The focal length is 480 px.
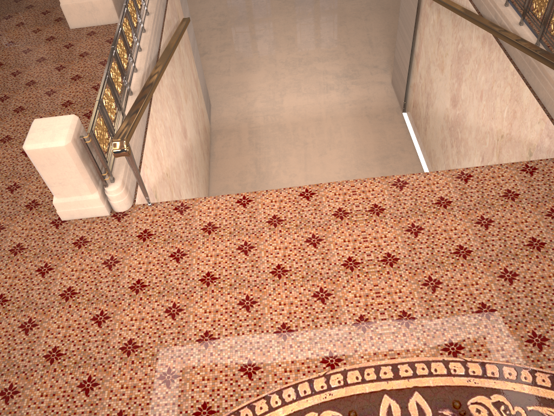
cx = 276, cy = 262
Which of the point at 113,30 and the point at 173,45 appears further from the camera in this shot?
the point at 113,30

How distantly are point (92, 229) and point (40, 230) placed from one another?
19.3 inches

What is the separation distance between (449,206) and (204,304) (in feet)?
7.19

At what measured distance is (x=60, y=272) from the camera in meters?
3.97

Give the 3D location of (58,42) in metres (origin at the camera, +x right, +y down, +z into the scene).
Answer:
(-2.94, -2.96, 6.40)

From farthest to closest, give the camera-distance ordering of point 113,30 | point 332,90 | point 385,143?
point 332,90 → point 385,143 → point 113,30

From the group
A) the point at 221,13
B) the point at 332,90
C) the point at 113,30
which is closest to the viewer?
the point at 113,30

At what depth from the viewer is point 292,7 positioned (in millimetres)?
12688

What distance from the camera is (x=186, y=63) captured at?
7853mm

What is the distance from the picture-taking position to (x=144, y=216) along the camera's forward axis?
14.0ft

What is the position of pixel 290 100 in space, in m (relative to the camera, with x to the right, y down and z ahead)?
(0.28, -3.47, 10.19)

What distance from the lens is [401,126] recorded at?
367 inches

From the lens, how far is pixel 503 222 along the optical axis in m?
3.86

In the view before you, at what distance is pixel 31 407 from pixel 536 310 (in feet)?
11.7

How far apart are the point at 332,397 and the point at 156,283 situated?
166 centimetres

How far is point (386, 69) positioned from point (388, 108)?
4.67 ft

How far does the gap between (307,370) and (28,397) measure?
1.94m

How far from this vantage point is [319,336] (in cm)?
339

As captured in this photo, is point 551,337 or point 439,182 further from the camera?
point 439,182

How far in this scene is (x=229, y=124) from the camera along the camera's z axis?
9.87m

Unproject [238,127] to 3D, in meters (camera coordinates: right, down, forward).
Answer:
(-0.78, -2.77, 9.78)

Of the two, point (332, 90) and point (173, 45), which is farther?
point (332, 90)

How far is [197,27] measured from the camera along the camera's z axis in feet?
41.1
